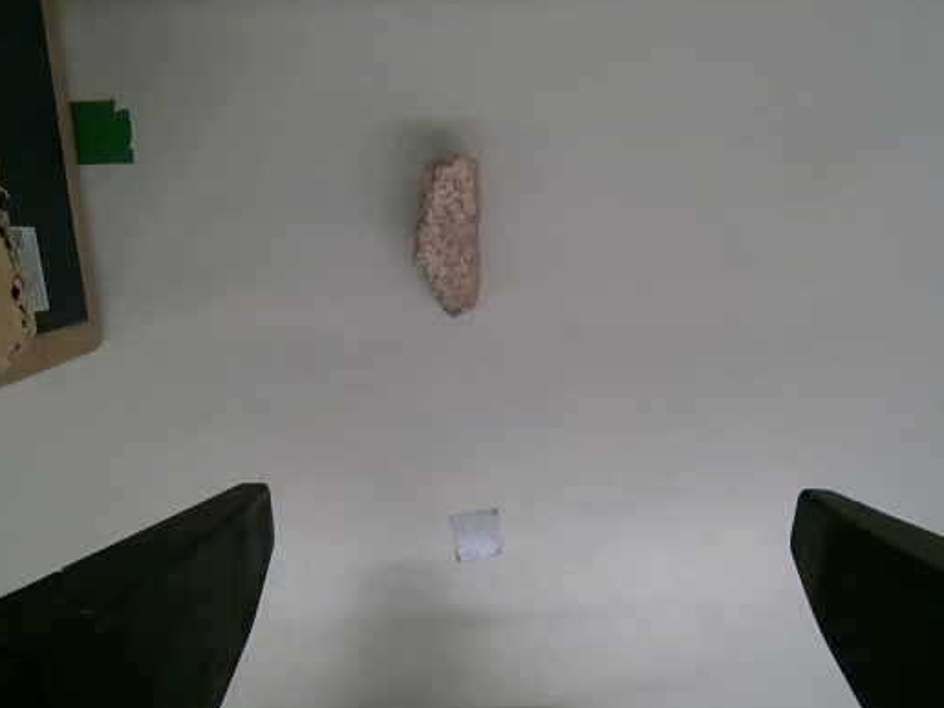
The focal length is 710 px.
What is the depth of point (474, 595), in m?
0.362
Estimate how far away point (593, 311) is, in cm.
34.2
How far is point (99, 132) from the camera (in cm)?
30.0
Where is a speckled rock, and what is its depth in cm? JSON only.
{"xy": [450, 193], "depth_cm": 28.8}
